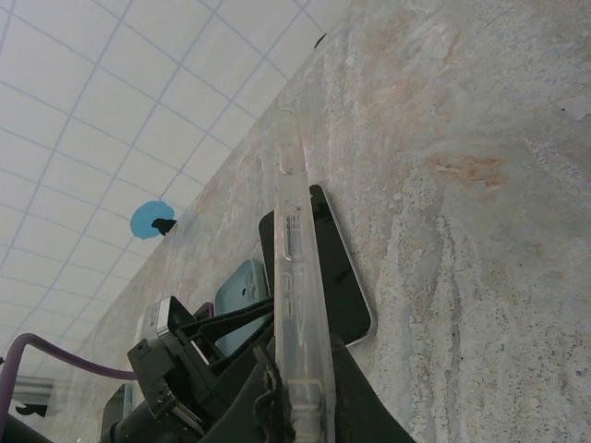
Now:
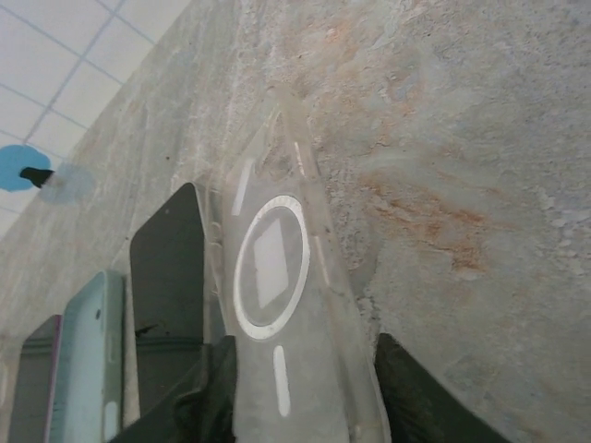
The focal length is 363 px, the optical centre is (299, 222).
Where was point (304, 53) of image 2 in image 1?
[378, 101]
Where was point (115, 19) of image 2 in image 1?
[232, 105]
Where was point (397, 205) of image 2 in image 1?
[450, 166]
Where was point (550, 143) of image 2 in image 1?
[527, 116]
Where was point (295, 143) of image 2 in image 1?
[380, 151]
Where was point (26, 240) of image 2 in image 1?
[159, 271]
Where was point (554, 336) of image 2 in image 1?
[540, 200]
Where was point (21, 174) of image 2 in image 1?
[153, 224]
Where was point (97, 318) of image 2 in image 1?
[243, 294]
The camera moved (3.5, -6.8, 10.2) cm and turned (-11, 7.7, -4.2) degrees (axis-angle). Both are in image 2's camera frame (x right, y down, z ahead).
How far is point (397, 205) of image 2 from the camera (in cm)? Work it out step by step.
In image 1: (450, 166)
Lens distortion: small
Without the rotation = (450, 166) rotated by (11, -7.7, 4.2) degrees = (407, 106)
Shift in y = 106 - 205 = -99 px
Pixels from centre = 106 - 222 = -116 px
Depth = (focal length × move down - pixels from centre × move ahead) / shift = (363 × (-6.8) - (-116) × 10.2) / (-99) = (-2468.4 - (-1183.2)) / (-99) = -1285.2 / (-99) = 13.0 cm
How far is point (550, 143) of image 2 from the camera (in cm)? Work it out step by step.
In image 1: (527, 116)
Lens distortion: small
Without the rotation = (527, 116) rotated by (11, -7.7, 4.2) degrees = (486, 62)
Shift in y = 62 - 143 = -81 px
Pixels from centre = 62 - 222 = -160 px
Depth = (focal length × move down - pixels from centre × move ahead) / shift = (363 × (-6.8) - (-160) × 10.2) / (-81) = (-2468.4 - (-1632)) / (-81) = -836.4 / (-81) = 10.3 cm
